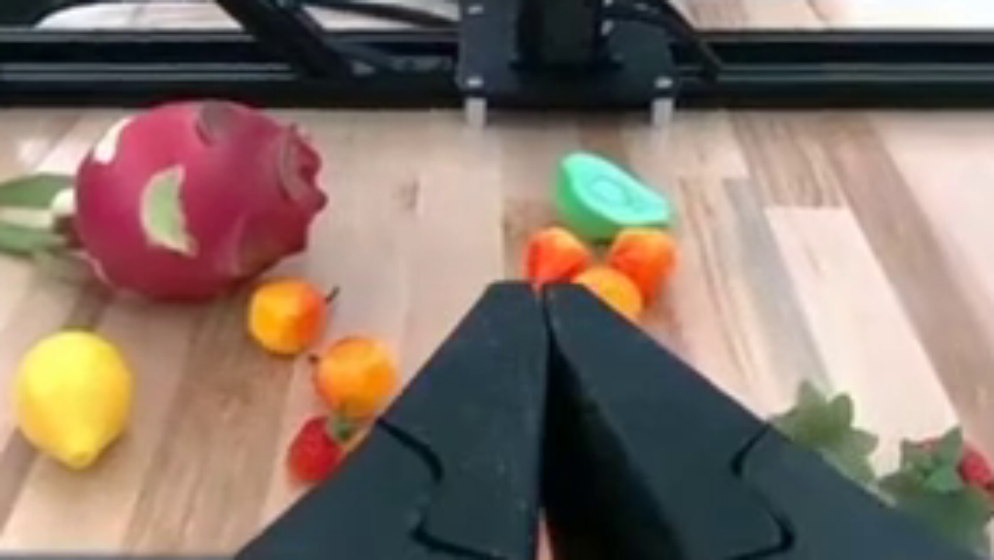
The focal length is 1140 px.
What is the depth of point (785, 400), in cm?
45.2
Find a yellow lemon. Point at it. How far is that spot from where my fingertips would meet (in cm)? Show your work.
Where the fingertips would meet: pixel (542, 328), depth ~ 10.9 cm
Yellow lemon: pixel (68, 390), depth ~ 41.3 cm
Ahead = object depth - fingertip depth = 41.3 - 10.9 = 30.4 cm
Right of the fingertips ~ -14.3 cm
Down from the fingertips ~ 7.4 cm
Total distance = sqrt(ahead**2 + right**2 + down**2) = sqrt(30.4**2 + (-14.3)**2 + 7.4**2) = 34.4 cm
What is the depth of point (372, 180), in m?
0.605
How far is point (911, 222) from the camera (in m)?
0.563
